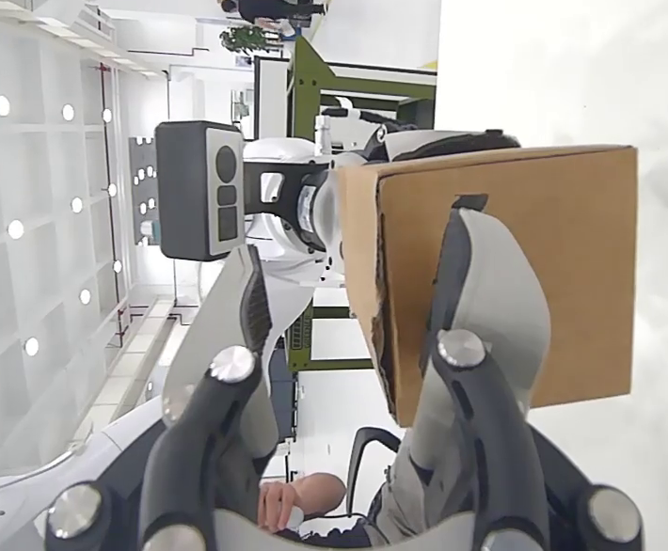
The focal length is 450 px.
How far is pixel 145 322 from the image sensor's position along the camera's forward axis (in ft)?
19.930

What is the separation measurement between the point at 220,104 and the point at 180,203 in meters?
5.966

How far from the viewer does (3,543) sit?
1.293 ft

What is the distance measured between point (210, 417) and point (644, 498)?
1.090 feet

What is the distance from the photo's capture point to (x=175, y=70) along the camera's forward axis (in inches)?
221.02

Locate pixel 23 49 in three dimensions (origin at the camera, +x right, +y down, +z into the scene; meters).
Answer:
(-3.194, -2.323, 4.494)

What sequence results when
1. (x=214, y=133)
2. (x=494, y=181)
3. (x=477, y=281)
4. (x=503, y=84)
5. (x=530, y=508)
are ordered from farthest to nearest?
(x=503, y=84) > (x=214, y=133) > (x=494, y=181) > (x=477, y=281) > (x=530, y=508)

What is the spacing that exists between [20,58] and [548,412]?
5.778 m

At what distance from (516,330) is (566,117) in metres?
0.313

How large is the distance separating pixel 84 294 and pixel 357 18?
15.080ft

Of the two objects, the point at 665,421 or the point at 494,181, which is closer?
the point at 494,181

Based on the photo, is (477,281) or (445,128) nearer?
(477,281)

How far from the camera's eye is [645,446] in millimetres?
281

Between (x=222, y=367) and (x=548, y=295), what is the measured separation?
100 millimetres

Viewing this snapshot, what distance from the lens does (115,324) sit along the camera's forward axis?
6.083 metres

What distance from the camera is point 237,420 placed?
0.083 m

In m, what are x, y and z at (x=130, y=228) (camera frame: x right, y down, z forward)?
(-2.710, -0.653, 6.078)

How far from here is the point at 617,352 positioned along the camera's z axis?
0.462 ft

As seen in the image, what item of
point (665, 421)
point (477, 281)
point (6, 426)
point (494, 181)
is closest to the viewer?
point (477, 281)

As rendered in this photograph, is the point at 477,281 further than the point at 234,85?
No

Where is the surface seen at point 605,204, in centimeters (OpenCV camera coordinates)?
(8.2, -2.2, 12.7)

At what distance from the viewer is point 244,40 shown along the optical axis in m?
4.616

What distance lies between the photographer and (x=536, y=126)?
14.68 inches
